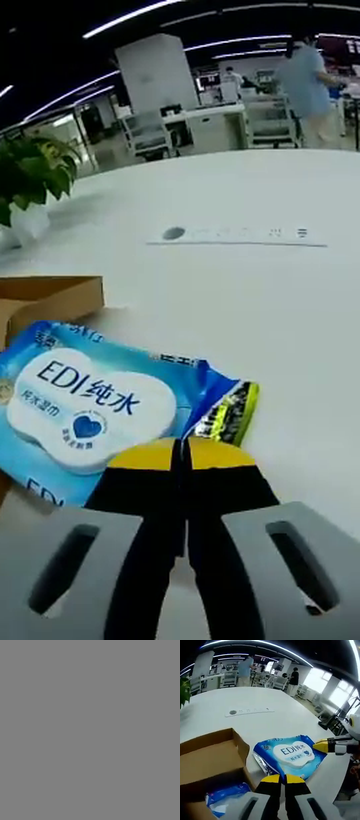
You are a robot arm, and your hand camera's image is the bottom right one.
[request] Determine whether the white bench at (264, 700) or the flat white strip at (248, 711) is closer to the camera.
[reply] the flat white strip
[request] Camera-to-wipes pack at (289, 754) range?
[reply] roughly 15.3 cm
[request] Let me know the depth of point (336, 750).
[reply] roughly 13.5 cm
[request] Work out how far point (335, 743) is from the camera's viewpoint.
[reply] roughly 14.0 cm
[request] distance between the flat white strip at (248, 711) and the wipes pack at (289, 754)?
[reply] roughly 35.8 cm
